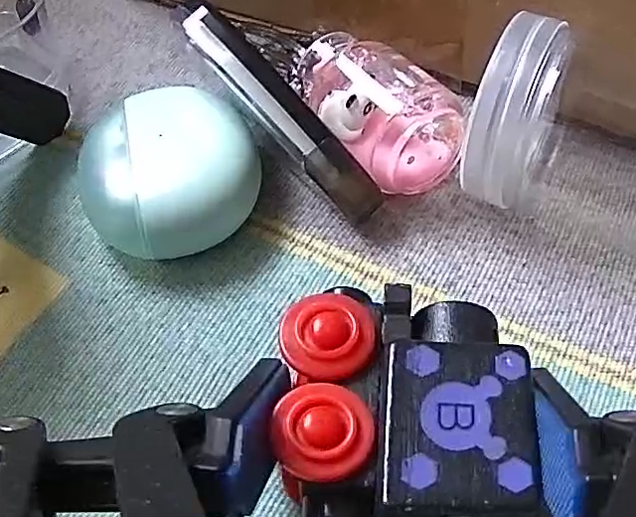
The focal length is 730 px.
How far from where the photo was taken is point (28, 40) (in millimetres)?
245

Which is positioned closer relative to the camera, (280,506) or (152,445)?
(152,445)

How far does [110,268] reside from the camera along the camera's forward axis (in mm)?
198

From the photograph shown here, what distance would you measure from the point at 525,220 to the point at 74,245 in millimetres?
127

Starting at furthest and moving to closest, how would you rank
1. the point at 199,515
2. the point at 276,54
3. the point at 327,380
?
1. the point at 276,54
2. the point at 327,380
3. the point at 199,515

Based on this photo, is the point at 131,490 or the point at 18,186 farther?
the point at 18,186

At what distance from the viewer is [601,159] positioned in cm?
21.4

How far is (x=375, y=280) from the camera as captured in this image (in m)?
0.191

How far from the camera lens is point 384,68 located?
0.202 m

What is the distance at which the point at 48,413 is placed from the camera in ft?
0.558

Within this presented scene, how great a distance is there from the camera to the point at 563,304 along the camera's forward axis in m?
0.183

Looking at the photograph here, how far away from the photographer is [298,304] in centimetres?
13.3

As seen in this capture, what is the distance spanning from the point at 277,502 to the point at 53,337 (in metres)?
0.074

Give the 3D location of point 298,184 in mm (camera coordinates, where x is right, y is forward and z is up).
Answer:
(-6, 214, 21)

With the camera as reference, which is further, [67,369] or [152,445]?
[67,369]

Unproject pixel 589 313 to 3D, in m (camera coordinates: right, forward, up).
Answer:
(0.069, 0.181, -0.015)

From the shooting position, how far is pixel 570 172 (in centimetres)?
21.2

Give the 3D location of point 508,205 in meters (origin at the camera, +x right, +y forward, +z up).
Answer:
(0.049, 0.188, 0.014)

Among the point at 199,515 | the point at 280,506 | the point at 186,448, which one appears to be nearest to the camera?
the point at 199,515

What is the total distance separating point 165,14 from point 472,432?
8.48 inches

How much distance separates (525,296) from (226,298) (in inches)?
3.02

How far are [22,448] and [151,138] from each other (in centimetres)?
12.2

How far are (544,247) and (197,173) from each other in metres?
0.094
